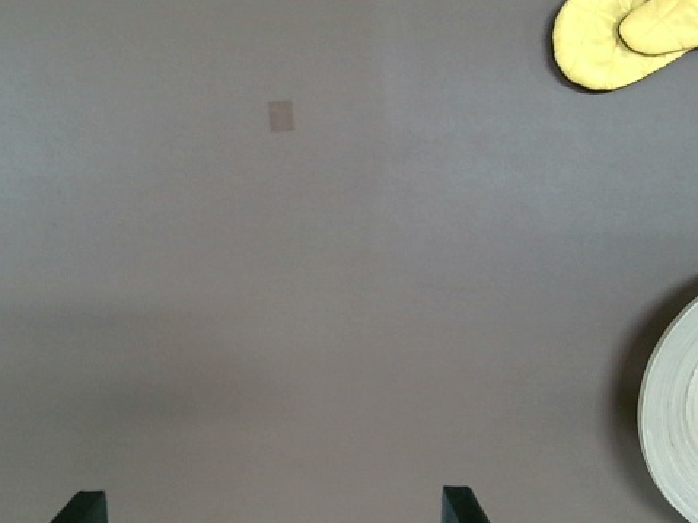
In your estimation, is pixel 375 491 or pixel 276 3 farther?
pixel 375 491

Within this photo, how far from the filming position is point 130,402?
1.864ft

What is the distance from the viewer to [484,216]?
57.5 cm

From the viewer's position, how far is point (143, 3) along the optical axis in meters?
0.541

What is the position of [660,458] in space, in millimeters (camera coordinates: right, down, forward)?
(308, 196, 568)

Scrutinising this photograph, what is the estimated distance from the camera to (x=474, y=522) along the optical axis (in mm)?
126

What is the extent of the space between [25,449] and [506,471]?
50.9 centimetres

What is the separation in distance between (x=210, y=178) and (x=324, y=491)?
346mm

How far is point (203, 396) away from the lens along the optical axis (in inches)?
22.49

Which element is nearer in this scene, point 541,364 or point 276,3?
point 276,3

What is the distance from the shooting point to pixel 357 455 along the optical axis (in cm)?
58.4

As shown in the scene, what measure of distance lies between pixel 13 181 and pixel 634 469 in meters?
0.708

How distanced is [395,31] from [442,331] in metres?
0.299

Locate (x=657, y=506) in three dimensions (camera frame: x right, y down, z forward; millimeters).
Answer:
(329, 262, 609)

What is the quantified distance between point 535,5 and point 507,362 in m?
0.352

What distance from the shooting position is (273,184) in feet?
1.840

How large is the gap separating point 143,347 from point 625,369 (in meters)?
0.499

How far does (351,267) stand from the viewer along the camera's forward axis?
57.1cm

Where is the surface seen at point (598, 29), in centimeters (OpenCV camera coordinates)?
(23.7, -22.1, 56.2)

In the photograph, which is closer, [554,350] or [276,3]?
[276,3]

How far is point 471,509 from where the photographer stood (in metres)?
0.133
